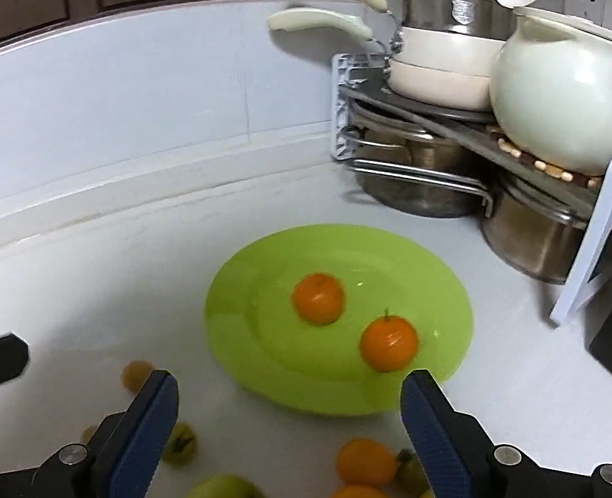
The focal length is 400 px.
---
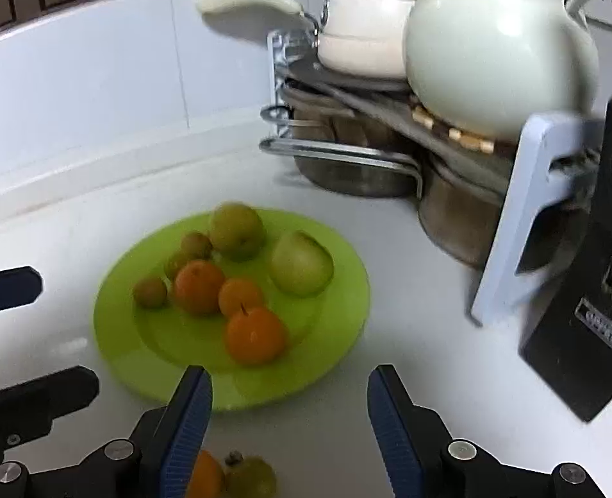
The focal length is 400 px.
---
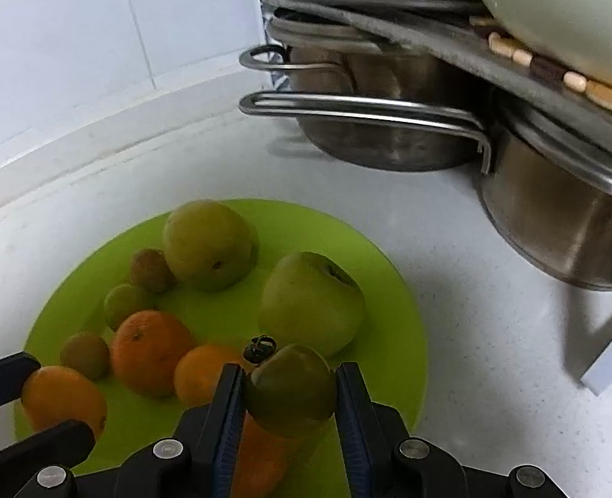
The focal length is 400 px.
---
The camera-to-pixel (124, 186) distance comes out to 33.1cm.
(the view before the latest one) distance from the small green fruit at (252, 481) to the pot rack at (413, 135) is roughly 25.7cm
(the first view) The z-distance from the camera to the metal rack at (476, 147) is 33.5cm.
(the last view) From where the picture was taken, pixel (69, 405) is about 11.2cm away.
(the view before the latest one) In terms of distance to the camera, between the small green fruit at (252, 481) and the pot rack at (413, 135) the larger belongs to the pot rack.
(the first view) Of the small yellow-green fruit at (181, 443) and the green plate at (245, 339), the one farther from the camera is the green plate.
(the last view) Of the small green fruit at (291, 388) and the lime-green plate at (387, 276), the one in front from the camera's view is the small green fruit.
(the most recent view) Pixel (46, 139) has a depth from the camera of 33.7cm.
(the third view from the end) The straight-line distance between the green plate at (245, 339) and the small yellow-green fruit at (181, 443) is 9.9cm.
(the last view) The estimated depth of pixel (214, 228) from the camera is 20.2cm.
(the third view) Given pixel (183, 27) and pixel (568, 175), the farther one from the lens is pixel (183, 27).
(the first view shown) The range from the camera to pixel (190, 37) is 42.4cm.
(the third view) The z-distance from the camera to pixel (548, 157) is 17.2cm.
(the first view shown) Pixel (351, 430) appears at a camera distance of 24.2cm.
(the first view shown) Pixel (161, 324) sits 31.9cm from the camera.
